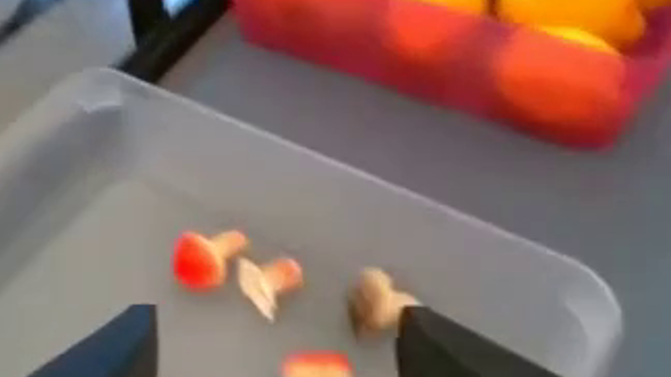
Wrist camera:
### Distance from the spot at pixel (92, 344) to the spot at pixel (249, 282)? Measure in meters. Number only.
0.222

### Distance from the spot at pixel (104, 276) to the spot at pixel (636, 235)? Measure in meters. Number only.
0.256

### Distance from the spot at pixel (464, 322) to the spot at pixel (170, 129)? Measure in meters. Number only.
0.160

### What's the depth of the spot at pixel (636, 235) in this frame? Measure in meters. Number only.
0.346

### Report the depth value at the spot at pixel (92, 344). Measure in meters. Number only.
0.084

